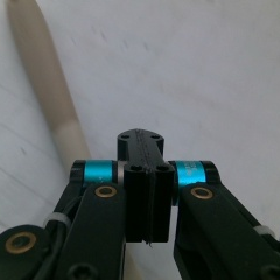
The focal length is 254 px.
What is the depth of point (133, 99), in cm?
15.2
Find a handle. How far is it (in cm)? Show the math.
Position in the image: (46, 75)
Opposite edges: (33, 87), (63, 75)
Apparent size = sqrt((63 - 33)^2 + (87 - 75)^2) = 32 px
Physical size ≈ 2.0 cm
Distance from the camera = focal length * physical size / apparent size = 254 * 2.0 / 32 = 15.9 cm
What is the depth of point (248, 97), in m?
0.155
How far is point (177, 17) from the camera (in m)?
0.183
